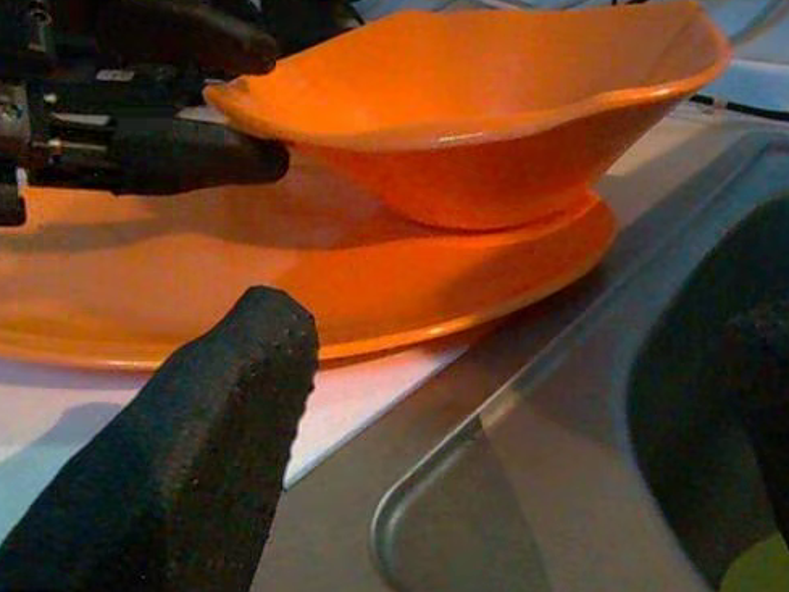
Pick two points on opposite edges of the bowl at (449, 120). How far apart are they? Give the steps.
True size: about 14.8 cm
Endpoints: (244, 129), (666, 112)
Apparent size = sqrt((666 - 244)^2 + (129 - 112)^2) = 422 px
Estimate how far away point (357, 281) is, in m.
0.237
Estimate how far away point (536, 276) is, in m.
0.230
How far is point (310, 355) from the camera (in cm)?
9.5
